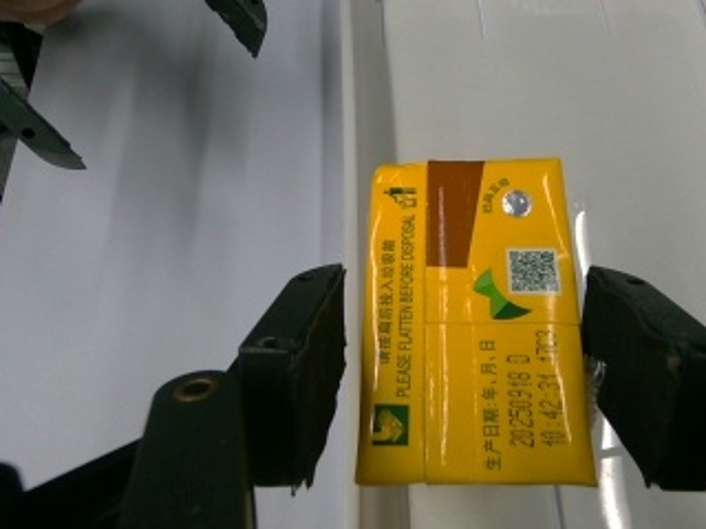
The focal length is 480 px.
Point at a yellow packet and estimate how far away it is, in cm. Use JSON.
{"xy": [473, 391], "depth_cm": 8.4}
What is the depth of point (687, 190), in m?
0.21
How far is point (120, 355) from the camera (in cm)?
19.5
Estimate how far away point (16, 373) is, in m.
0.19
